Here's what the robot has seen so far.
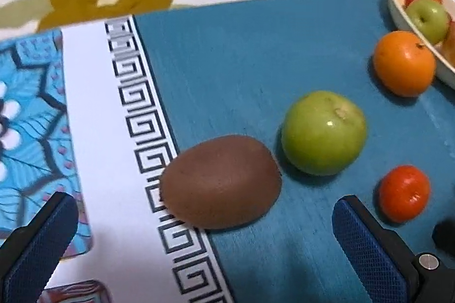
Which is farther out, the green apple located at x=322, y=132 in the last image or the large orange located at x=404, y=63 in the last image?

I think the large orange.

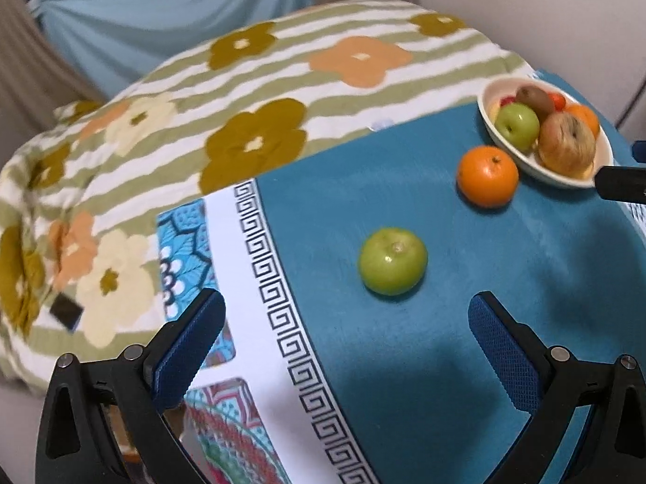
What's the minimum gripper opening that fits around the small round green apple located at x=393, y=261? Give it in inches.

Somewhere near 1.9 inches.

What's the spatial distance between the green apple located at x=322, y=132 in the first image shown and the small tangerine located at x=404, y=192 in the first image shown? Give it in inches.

Around 3.0 inches, point to point.

